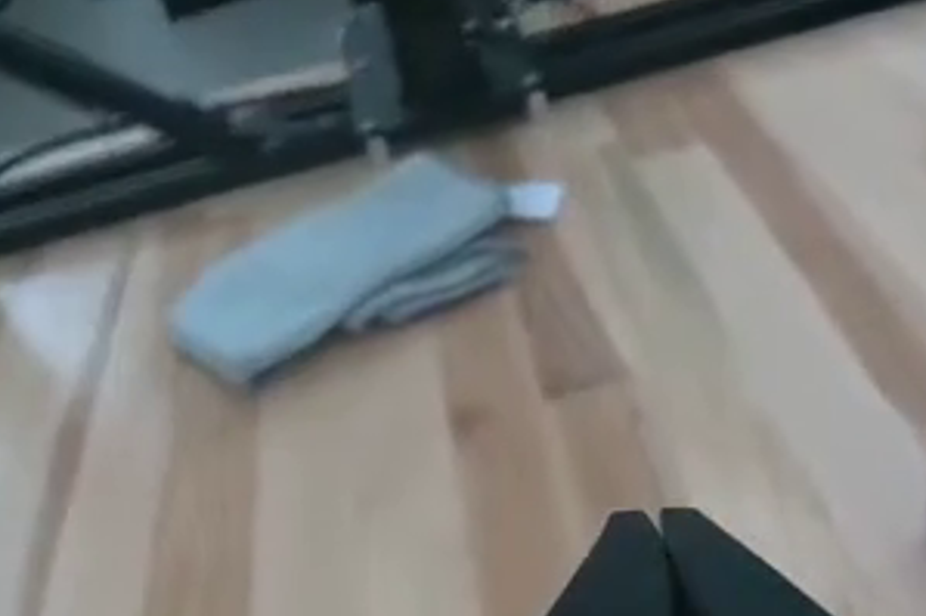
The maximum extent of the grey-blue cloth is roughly nineteen centimetres.
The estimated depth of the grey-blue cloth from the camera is fifty-two centimetres.
